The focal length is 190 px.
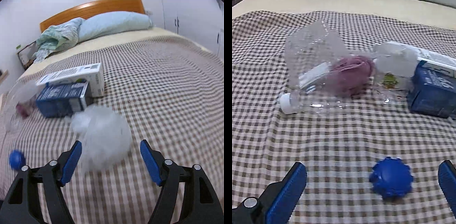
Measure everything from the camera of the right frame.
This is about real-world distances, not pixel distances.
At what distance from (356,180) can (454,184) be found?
13.8cm

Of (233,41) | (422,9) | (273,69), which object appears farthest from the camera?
(422,9)

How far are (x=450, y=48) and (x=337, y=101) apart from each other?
451 mm

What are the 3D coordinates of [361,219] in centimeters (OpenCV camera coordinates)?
(1.5, 11.3, 17.5)

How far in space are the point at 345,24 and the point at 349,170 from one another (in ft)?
1.561

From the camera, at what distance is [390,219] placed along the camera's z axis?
17.5 centimetres

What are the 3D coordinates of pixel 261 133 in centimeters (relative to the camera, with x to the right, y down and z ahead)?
(-11.8, 3.0, 24.8)

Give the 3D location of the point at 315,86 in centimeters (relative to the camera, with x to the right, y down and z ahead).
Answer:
(-4.9, -4.3, 31.6)

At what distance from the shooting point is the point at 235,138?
23.9 centimetres

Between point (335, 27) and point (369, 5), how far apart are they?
36.8 cm

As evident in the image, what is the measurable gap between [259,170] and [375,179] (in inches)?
5.54

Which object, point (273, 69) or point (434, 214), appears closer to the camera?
point (434, 214)

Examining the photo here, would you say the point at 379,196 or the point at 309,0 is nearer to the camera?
the point at 379,196

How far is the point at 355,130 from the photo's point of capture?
259mm

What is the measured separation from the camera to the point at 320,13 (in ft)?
2.023

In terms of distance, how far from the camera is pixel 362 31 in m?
0.517

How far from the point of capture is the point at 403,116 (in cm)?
28.7

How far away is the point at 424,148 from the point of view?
0.245m

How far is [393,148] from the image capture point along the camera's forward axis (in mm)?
243

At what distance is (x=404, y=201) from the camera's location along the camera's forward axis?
0.626ft

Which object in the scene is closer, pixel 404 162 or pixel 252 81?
pixel 404 162

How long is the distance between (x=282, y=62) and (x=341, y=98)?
158 mm

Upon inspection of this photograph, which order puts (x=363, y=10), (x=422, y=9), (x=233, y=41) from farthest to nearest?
(x=422, y=9) → (x=363, y=10) → (x=233, y=41)
